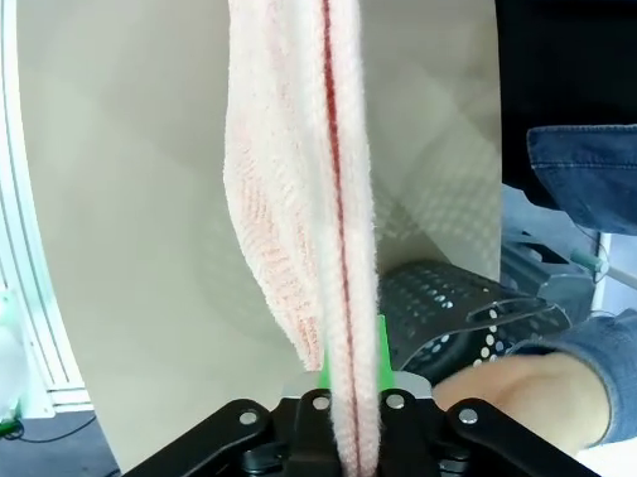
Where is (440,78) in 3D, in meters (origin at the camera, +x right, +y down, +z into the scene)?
(0.150, -0.197, 0.525)

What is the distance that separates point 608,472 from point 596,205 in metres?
0.859

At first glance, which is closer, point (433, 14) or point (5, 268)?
point (433, 14)

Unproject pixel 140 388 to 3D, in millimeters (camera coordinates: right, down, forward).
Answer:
(-236, 197, 549)

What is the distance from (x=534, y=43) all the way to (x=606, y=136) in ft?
0.524

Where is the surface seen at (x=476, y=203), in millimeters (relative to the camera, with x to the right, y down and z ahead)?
(210, -46, 582)

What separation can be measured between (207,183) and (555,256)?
1410mm

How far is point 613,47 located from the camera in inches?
14.38

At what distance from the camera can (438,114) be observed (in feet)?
1.763

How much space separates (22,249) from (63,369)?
0.693 ft

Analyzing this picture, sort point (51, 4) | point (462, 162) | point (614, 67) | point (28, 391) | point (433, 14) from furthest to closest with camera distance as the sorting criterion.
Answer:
point (28, 391) → point (462, 162) → point (433, 14) → point (51, 4) → point (614, 67)

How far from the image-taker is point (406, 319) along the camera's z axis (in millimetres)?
442

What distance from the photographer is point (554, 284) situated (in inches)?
52.58

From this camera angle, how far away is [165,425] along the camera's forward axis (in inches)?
22.50

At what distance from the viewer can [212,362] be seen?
561 mm

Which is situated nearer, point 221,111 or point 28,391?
point 221,111

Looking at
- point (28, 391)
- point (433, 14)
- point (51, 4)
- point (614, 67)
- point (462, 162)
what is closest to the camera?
point (614, 67)

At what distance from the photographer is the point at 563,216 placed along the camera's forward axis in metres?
1.687

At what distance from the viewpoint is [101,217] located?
0.486 meters

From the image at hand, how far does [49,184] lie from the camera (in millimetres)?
462

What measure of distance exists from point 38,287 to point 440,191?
24.18 inches

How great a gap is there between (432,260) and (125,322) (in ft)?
1.291
